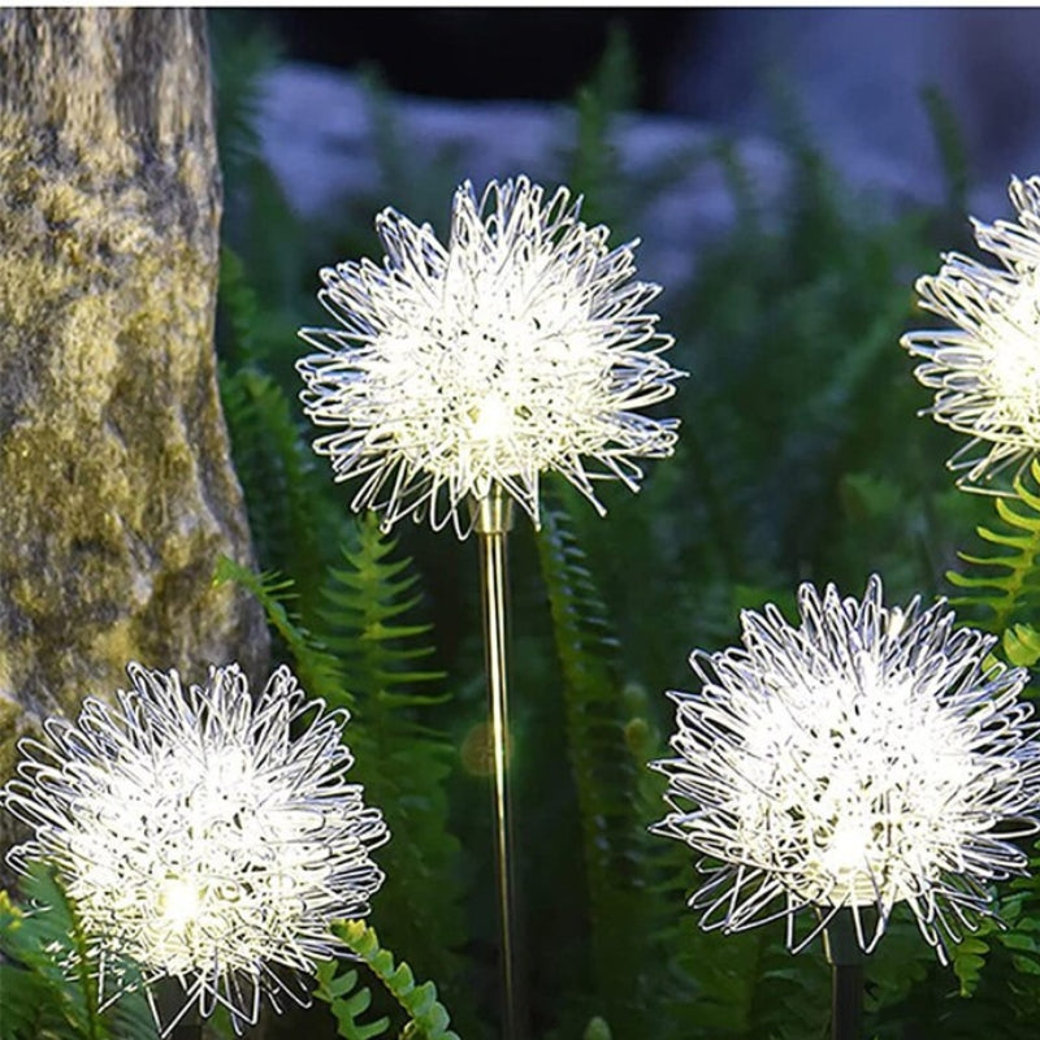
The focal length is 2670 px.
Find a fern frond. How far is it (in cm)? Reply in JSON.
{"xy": [601, 770], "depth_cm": 100.1}
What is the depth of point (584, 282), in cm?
83.6
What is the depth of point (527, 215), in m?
0.837
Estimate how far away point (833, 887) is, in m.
0.733
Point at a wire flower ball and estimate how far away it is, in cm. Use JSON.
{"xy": [486, 359], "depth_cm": 81.0}
